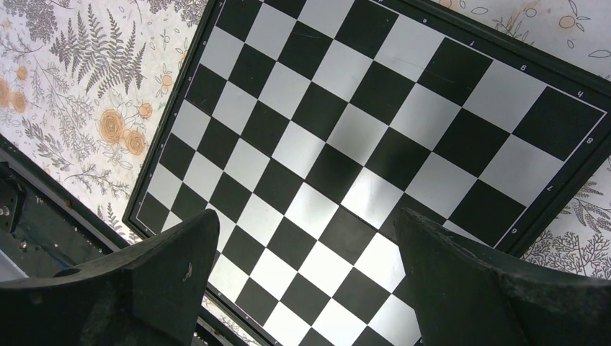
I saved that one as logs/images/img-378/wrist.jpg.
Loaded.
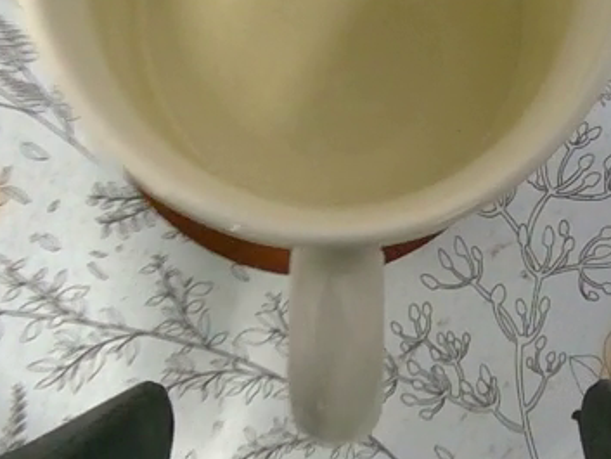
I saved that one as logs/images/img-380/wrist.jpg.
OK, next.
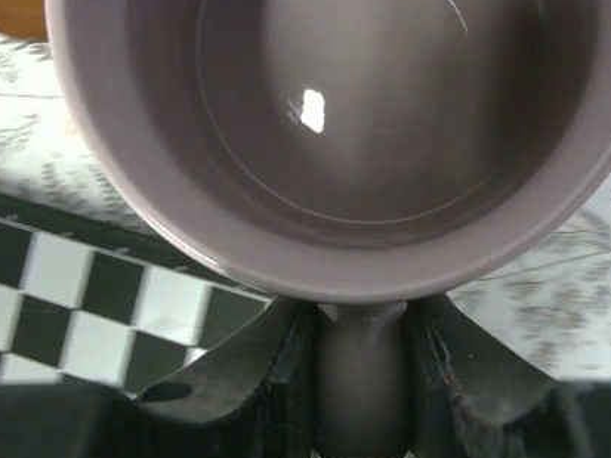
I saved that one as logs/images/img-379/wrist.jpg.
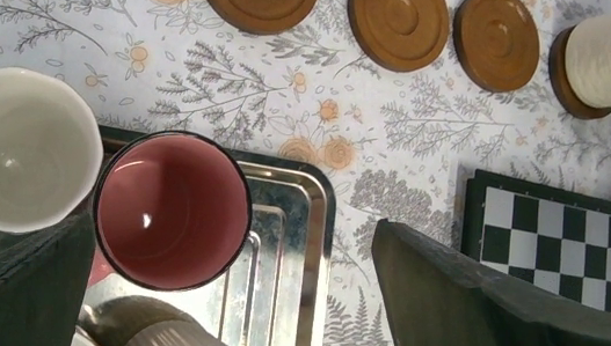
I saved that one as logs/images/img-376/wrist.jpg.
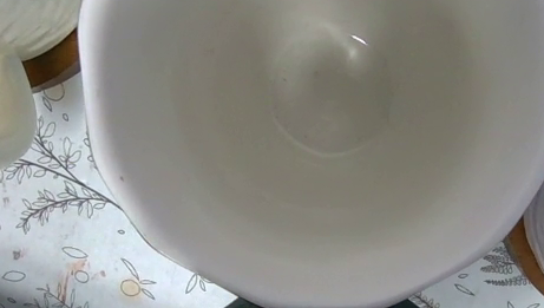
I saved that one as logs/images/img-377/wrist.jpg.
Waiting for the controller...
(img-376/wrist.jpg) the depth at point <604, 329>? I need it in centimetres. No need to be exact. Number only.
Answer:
7
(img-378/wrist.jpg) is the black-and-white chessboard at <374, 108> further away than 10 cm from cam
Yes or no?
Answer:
Yes
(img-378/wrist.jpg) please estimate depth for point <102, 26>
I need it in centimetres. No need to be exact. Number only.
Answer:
35
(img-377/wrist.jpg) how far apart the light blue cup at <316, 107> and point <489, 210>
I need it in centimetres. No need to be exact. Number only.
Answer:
5
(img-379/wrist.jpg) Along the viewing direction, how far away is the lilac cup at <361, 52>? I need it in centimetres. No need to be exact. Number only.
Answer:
13
